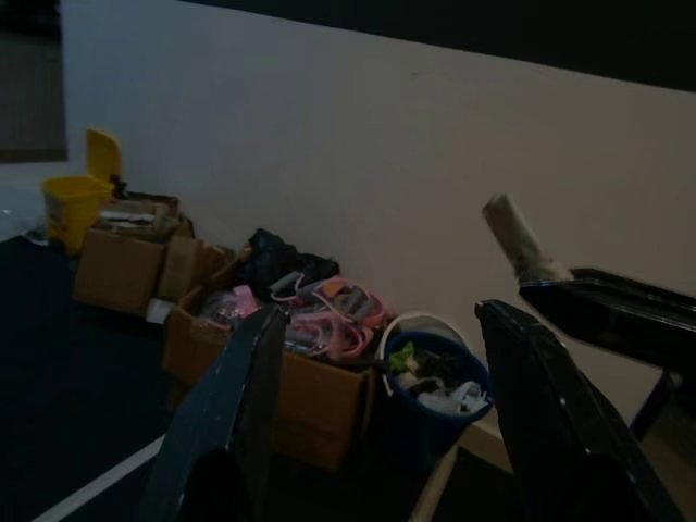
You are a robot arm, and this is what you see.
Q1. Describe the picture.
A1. Behind dark gripper fingers, cardboard boxes, a bucket of rubbish and a yellow bin with its lid up stand along a pale wall in a dim room.

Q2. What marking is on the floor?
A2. A straight white line

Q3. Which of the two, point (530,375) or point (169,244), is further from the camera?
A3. Point (169,244).

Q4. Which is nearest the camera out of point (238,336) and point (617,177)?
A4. Point (238,336).

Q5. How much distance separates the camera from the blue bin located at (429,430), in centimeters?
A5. 95.0 centimetres.

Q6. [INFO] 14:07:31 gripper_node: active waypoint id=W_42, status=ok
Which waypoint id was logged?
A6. W_42

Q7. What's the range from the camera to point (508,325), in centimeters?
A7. 9.5 centimetres.

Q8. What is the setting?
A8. It is a dim indoor area with a dark floor beside a pale wall.

